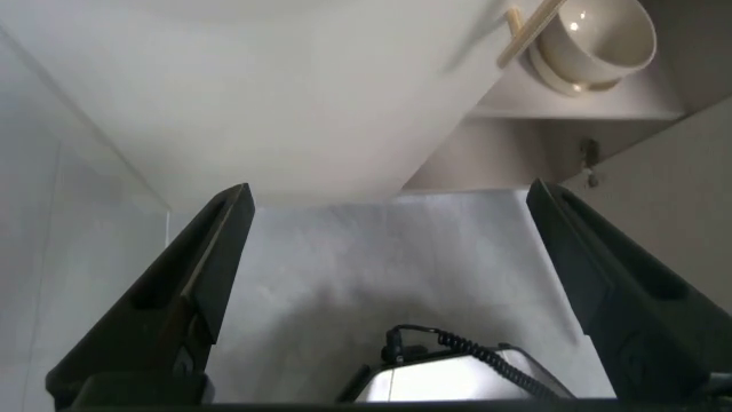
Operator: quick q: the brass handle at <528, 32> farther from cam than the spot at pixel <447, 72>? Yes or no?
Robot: No.
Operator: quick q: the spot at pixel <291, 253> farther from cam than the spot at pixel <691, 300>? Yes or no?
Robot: Yes.
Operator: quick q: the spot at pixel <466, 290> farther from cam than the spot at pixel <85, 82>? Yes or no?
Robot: Yes.
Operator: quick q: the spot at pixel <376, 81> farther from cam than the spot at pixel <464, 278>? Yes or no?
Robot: No.
